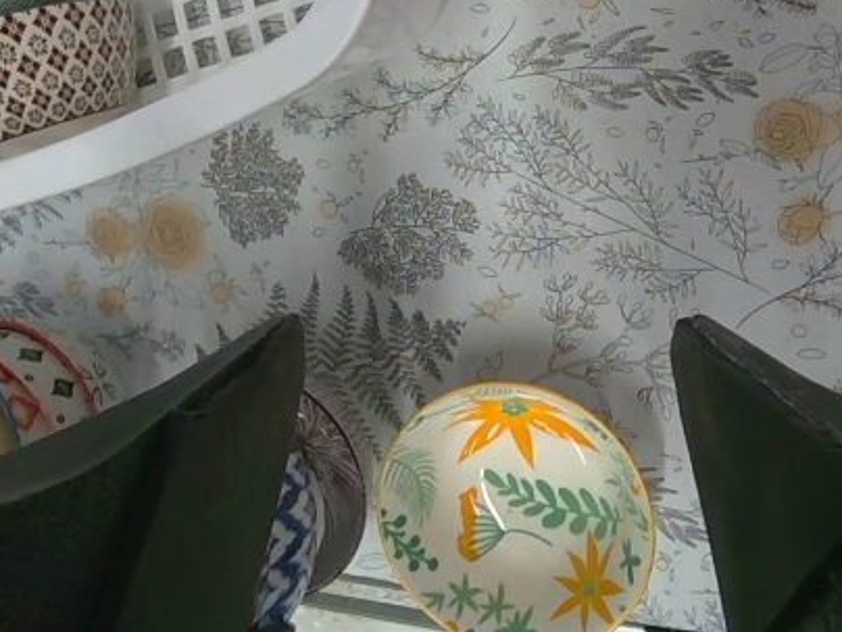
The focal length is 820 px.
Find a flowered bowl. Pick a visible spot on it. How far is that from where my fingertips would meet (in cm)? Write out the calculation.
Where the fingertips would meet: at (486, 317), depth ≈ 14.9 cm
Flowered bowl: at (513, 505), depth ≈ 39.4 cm
Ahead = object depth - fingertip depth = 39.4 - 14.9 = 24.5 cm
Right of the fingertips ≈ 1.2 cm
Down from the fingertips ≈ 12.2 cm
Distance = √(ahead² + right² + down²) = √(24.5² + 1.2² + 12.2²) = 27.4 cm
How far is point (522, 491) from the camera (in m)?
0.392
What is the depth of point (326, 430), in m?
0.390
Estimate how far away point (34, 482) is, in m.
0.074
